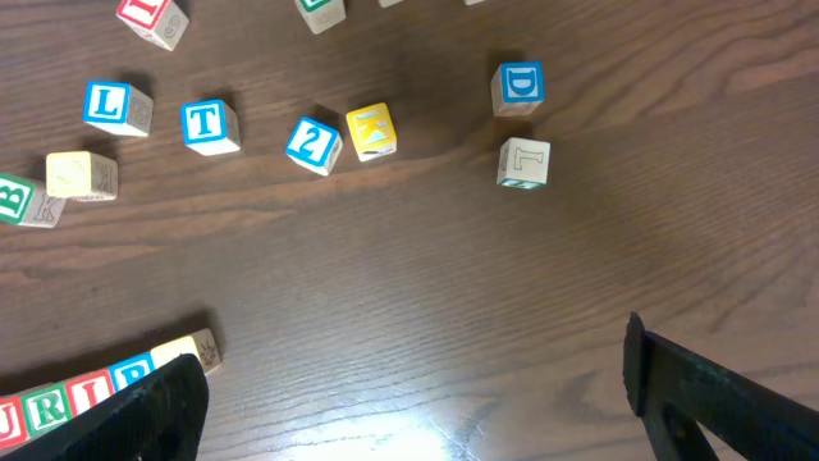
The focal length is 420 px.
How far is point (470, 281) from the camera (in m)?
0.324
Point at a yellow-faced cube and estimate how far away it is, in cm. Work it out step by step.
Pixel: (367, 121)
Edge pixels: (365, 107), (379, 155)
Size in pixels = sqrt((379 - 365)**2 + (155 - 107)**2) = 50 px
Actual size ~ 3.5 cm
Depth = focal length * actual size / size in pixels = 420 * 3.5 / 50 = 29.4 cm
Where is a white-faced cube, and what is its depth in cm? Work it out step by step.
Pixel: (525, 154)
Edge pixels: (500, 160), (547, 167)
Size in pixels = sqrt((547 - 500)**2 + (167 - 160)**2) = 48 px
Actual size ~ 3.4 cm
Depth = focal length * actual size / size in pixels = 420 * 3.4 / 48 = 29.8 cm
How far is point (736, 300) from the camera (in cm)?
33.1
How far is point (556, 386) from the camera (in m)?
0.321
